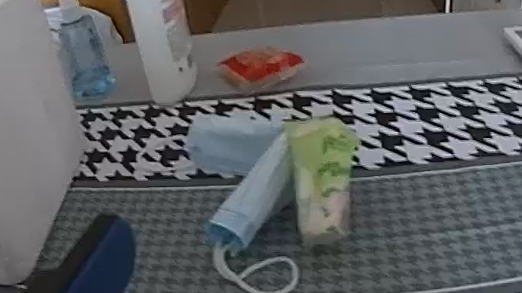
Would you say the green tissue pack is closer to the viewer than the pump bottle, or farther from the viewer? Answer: closer
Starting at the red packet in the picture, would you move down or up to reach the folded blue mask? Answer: down
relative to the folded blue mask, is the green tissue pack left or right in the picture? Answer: right
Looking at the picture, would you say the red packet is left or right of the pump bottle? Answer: right
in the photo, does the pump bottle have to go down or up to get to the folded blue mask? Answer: down
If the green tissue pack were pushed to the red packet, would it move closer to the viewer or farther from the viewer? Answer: farther
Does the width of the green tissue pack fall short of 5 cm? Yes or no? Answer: yes
